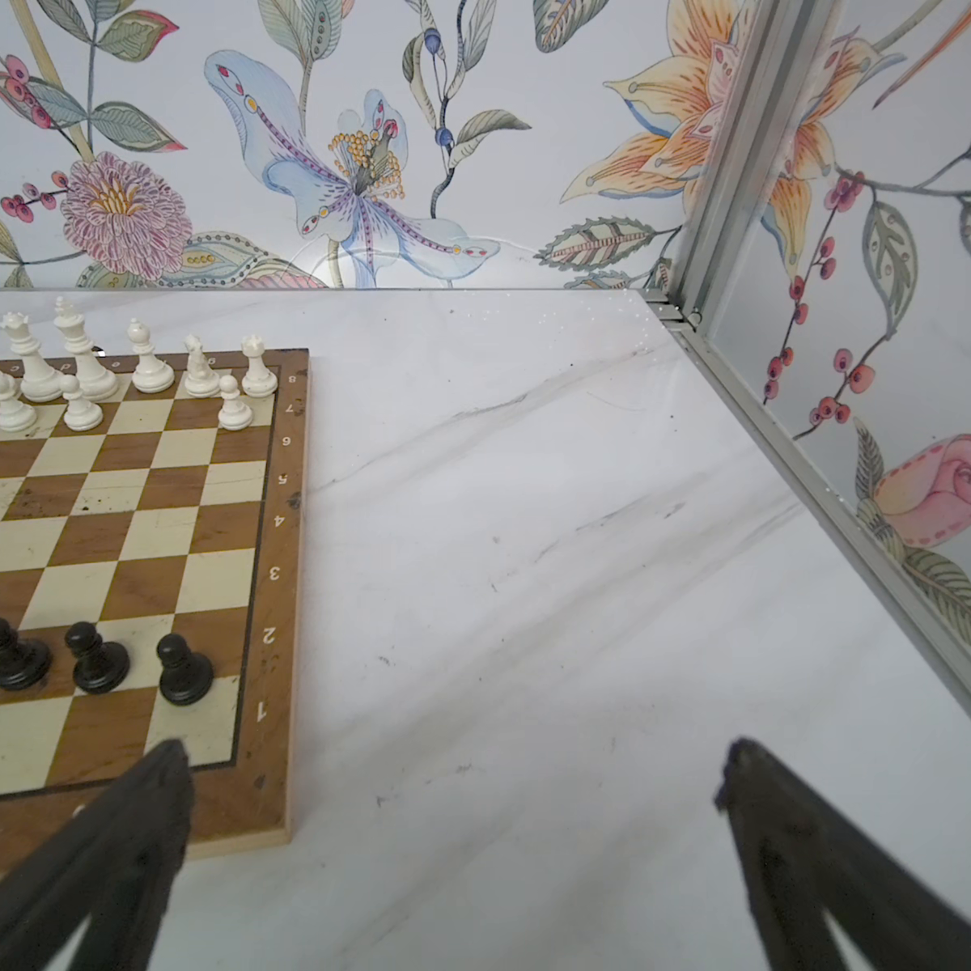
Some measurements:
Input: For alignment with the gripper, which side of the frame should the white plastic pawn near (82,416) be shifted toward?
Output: right
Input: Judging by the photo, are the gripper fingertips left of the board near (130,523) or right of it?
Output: right
